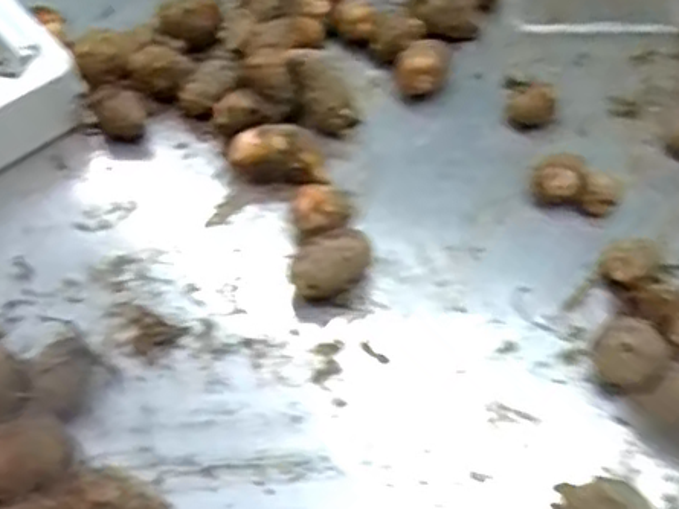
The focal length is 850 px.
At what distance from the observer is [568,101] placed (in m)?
0.74

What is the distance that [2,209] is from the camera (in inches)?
25.55

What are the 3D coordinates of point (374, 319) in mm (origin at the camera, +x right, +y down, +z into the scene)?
(25, 46, 602)

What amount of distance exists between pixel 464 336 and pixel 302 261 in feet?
0.41

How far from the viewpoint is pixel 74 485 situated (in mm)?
490

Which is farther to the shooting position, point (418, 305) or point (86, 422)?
point (418, 305)

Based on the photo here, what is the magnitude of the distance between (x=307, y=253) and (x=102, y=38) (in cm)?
25.2

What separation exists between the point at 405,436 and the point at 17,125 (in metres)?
0.37

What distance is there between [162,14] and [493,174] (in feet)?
1.00

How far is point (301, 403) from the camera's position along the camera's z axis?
1.858 feet

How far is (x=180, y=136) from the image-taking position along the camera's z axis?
68.7 cm

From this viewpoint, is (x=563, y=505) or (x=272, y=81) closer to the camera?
(x=563, y=505)

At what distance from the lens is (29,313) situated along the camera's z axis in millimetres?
593

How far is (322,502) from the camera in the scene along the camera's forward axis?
53.0 cm

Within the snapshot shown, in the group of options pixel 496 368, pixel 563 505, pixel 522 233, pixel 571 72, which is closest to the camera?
pixel 563 505

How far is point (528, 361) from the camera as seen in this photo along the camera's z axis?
23.11 inches

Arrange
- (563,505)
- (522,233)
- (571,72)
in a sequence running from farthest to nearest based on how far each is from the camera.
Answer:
(571,72) > (522,233) > (563,505)

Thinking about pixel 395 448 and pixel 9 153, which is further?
pixel 9 153

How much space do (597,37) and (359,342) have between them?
1.254 feet

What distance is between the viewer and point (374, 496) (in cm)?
53.1

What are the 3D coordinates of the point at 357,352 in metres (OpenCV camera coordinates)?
(0.012, 0.068, 0.589)

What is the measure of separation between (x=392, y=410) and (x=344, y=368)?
0.04 metres

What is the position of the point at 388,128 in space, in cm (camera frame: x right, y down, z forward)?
(4.0, -10.4, 70.7)
